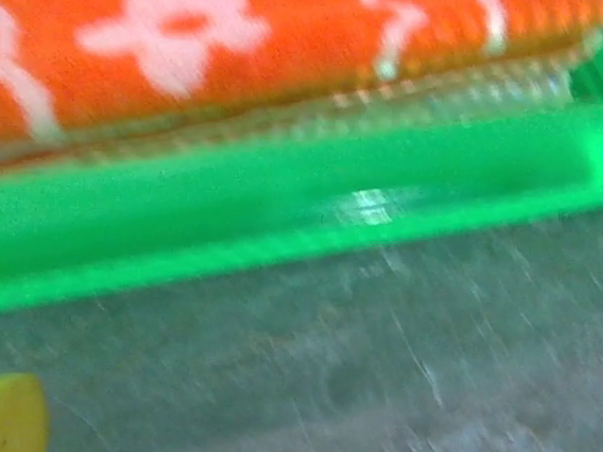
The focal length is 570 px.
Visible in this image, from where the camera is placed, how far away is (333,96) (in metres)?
0.163

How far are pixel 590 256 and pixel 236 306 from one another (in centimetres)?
12.5

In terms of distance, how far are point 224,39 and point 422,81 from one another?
6.2 centimetres

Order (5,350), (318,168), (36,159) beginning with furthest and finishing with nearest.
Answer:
(5,350) > (36,159) > (318,168)

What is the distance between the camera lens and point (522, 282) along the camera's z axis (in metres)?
0.190

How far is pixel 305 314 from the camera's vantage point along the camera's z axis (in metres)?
0.179

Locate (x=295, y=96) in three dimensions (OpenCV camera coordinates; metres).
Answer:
(-0.002, -0.036, 0.156)

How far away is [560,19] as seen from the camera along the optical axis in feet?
0.518

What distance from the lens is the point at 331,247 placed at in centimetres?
18.9

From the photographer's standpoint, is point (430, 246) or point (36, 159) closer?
point (36, 159)

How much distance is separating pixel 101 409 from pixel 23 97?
0.086 m

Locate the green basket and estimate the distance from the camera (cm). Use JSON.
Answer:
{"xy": [224, 230], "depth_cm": 9.0}

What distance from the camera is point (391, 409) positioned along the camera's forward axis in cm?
16.7

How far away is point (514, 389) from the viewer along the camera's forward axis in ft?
0.566

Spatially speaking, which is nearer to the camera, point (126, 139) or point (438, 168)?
point (438, 168)

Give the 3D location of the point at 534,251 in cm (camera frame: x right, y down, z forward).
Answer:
(8.2, 0.9, 19.5)

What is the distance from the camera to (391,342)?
177mm

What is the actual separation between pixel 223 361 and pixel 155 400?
0.021m
